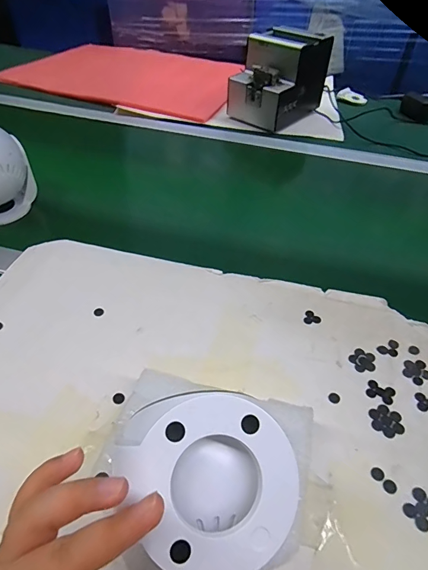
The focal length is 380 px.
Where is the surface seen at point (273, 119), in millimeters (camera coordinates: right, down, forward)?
(118, -327, 747)

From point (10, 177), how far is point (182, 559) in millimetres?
475

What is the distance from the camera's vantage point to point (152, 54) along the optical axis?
104.1cm

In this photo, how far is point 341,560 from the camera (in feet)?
0.88

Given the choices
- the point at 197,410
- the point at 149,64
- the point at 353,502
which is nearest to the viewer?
the point at 197,410

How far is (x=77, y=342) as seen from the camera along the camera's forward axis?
0.39 m

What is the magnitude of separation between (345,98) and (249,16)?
34.8cm

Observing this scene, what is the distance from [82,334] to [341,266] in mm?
1181

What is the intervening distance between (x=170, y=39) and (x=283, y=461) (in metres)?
1.19

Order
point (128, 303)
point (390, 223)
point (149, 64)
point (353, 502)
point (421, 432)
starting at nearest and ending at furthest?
point (353, 502)
point (421, 432)
point (128, 303)
point (149, 64)
point (390, 223)

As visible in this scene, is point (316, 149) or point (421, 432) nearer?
point (421, 432)

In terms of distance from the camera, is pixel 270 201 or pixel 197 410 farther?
pixel 270 201

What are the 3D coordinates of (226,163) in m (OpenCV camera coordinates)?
(0.046, -0.438, 1.355)

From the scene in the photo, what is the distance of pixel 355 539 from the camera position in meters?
0.28

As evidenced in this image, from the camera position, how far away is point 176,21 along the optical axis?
103.9 centimetres

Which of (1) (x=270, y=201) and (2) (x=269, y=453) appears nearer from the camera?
(2) (x=269, y=453)

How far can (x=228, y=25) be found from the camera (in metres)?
1.02

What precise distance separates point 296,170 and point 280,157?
2.72 inches

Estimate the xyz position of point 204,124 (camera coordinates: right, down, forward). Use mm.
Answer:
(-20, -329, 774)

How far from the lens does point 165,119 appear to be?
79.0cm

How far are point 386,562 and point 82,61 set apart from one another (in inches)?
47.79

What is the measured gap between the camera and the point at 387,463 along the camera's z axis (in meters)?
0.31

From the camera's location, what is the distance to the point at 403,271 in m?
1.36
